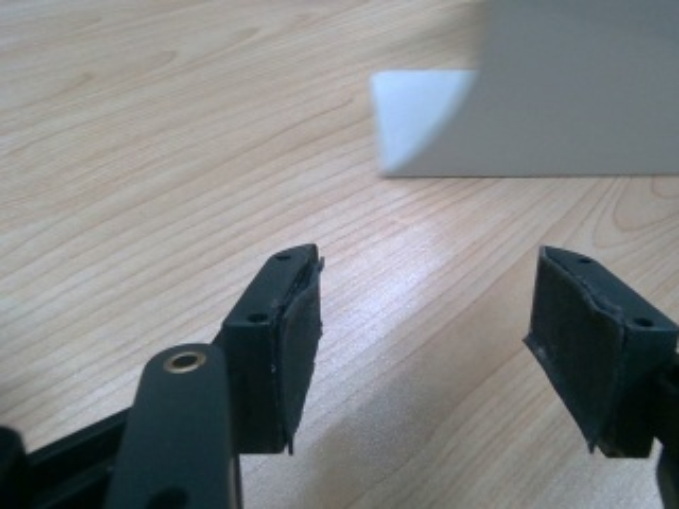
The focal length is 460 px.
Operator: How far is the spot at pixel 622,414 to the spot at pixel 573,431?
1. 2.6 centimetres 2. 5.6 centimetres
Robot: 2. 5.6 centimetres
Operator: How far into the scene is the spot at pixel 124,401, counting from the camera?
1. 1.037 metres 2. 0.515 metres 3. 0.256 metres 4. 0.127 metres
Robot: 4. 0.127 metres
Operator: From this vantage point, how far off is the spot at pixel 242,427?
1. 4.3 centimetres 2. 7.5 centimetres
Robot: 2. 7.5 centimetres
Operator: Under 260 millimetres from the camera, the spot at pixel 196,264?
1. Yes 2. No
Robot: 1. Yes
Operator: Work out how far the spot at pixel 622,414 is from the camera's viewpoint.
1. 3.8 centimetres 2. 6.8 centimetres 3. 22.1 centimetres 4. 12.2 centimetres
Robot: 2. 6.8 centimetres
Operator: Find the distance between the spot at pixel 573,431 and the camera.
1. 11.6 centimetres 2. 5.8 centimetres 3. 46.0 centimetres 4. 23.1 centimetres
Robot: 1. 11.6 centimetres
